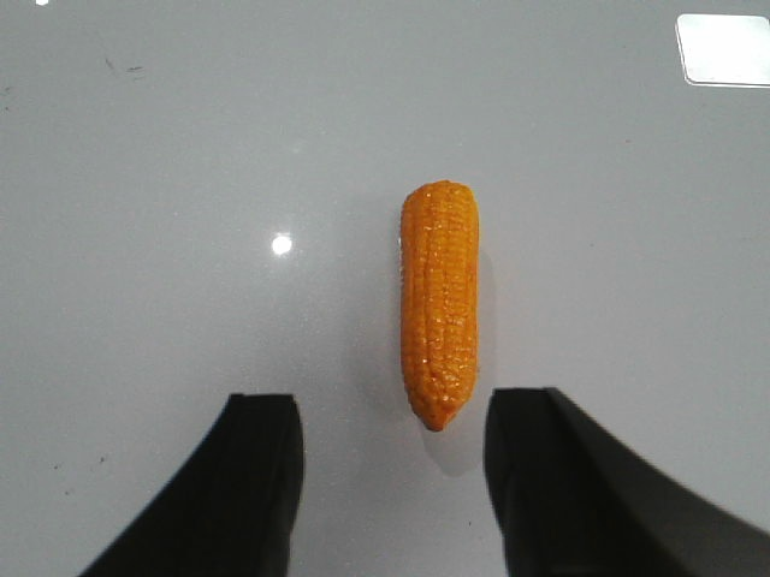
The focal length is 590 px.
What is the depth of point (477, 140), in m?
0.395
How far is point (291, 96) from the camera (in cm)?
42.1
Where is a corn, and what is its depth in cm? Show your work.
Pixel: (439, 215)
Opposite edges: (439, 182), (439, 429)
Size in the image = 429 - 182 = 247 px
Actual size: about 13.2 cm
Depth = focal length * actual size / size in the image = 590 * 13.2 / 247 = 31.5 cm
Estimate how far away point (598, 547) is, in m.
0.077
